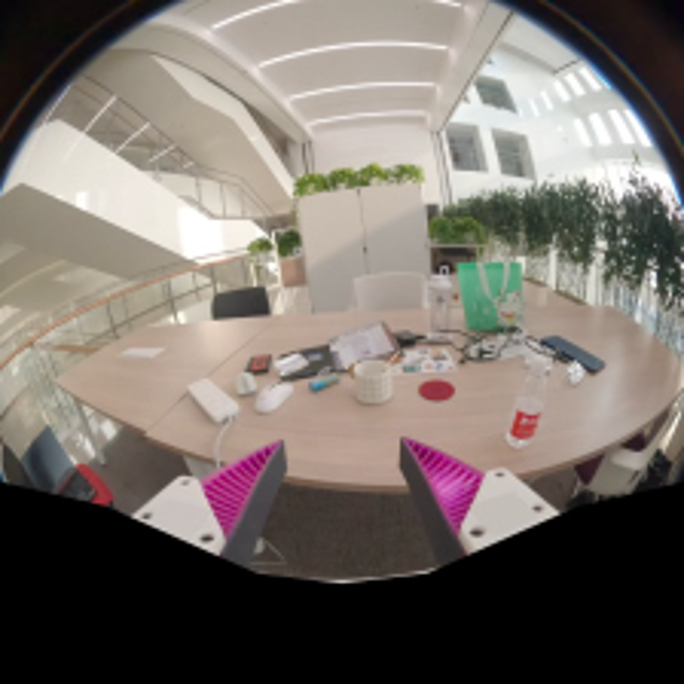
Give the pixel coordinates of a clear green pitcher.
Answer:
(490, 294)

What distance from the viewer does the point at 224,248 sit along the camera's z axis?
4565mm

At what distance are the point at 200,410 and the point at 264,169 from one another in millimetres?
5567

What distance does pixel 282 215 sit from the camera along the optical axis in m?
6.566

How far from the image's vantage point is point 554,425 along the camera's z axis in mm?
396

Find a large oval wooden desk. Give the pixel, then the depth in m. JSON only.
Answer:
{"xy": [184, 422], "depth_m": 0.565}

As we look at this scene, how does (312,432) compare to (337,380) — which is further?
(337,380)

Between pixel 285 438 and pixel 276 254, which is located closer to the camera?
pixel 285 438

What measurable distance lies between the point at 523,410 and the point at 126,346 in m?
1.932

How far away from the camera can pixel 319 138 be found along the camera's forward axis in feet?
17.501

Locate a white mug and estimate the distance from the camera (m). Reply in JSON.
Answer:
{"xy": [374, 383], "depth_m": 0.573}

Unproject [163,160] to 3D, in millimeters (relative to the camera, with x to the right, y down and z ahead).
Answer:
(-2968, -2966, 2764)

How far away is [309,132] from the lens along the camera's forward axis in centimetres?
493.4

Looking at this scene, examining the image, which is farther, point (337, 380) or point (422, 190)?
point (422, 190)

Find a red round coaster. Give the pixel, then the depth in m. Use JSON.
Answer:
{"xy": [438, 389], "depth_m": 0.608}

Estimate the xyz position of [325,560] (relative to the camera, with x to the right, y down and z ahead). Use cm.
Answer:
(-8.9, 105.7, 94.4)

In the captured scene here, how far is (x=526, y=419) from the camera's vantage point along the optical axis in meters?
0.347

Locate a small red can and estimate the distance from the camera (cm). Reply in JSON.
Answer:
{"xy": [526, 422], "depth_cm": 34.8}

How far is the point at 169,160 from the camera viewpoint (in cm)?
289.7

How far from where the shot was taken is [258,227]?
19.346 ft

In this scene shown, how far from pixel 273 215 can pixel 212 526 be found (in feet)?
24.815

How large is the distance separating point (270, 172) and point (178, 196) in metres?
2.164

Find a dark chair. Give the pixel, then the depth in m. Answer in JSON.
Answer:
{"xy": [239, 303], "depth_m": 1.801}
